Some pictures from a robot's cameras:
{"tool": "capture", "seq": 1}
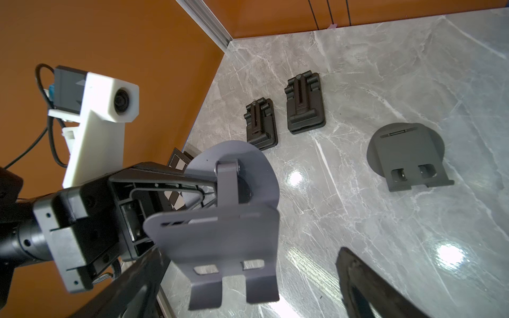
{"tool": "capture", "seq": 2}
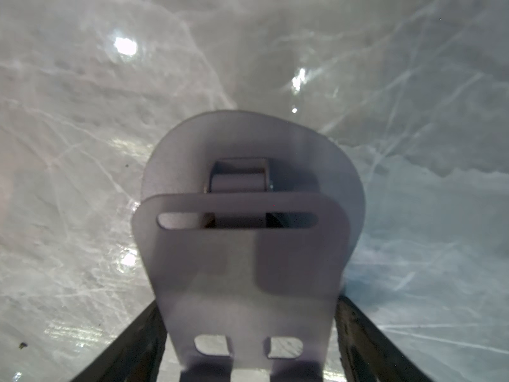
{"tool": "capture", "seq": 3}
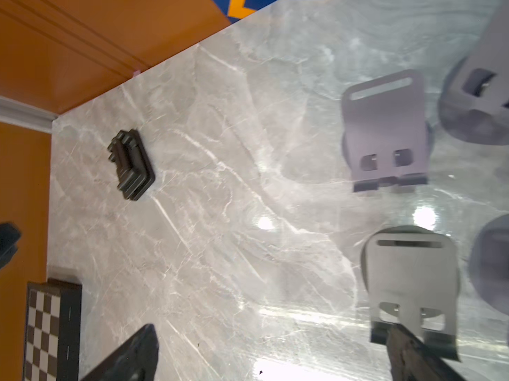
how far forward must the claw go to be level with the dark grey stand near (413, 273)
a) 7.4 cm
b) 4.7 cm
a
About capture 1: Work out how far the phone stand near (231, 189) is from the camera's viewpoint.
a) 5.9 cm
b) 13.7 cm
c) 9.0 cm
b
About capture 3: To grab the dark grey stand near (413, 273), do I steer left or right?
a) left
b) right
b
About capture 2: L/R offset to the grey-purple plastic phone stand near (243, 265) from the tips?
Left by 0.3 cm.
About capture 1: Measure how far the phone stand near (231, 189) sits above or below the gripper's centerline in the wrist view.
Up by 0.4 cm.
